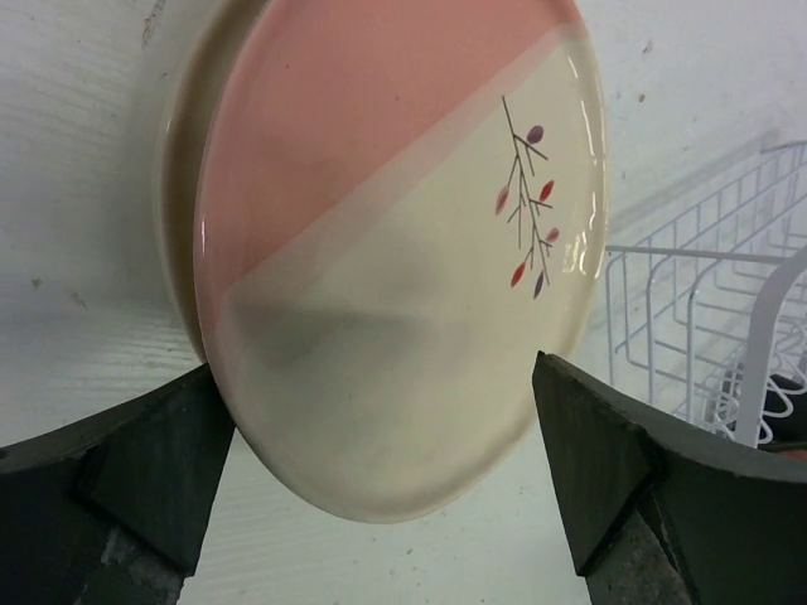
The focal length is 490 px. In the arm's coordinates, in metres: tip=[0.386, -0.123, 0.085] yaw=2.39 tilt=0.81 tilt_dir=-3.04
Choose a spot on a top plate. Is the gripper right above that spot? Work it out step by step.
Top plate: at (399, 240)
Spot straight below the gripper: (351, 366)
Error right in the image ~ 0.022 m
Error up in the image ~ 0.040 m
Image right, in the arm's axes = (cos(yaw), sin(yaw)) = (cos(2.39), sin(2.39)) = (-0.731, 0.683)
Image up, in the arm's axes = (-sin(yaw), cos(yaw)) = (-0.683, -0.731)
Move = error right * image right + error up * image up = 0.022 * (-0.731, 0.683) + 0.040 * (-0.683, -0.731) = (-0.043, -0.014) m
Goal = tip + move = (0.386, -0.123) + (-0.043, -0.014) = (0.343, -0.137) m
Length of the move = sqrt((-0.043)**2 + (-0.014)**2) = 0.045 m
Lined up (within 0.02 m)? 0.045 >= 0.02, so no
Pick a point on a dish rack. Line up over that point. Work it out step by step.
Dish rack: at (708, 295)
Spot straight below the gripper: (351, 366)
Error right in the image ~ 0.383 m
Error up in the image ~ -0.038 m, ignoring height (the point only appears above the landing spot because of the viewpoint)
Image right, in the arm's axes = (cos(yaw), sin(yaw)) = (cos(2.39), sin(2.39)) = (-0.731, 0.683)
Image up, in the arm's axes = (-sin(yaw), cos(yaw)) = (-0.683, -0.731)
Move = error right * image right + error up * image up = 0.383 * (-0.731, 0.683) + (-0.038) * (-0.683, -0.731) = (-0.254, 0.289) m
Goal = tip + move = (0.386, -0.123) + (-0.254, 0.289) = (0.132, 0.166) m
Length of the move = sqrt((-0.254)**2 + 0.289**2) = 0.385 m
Lined up already (within 0.02 m)? 0.385 >= 0.02, so no
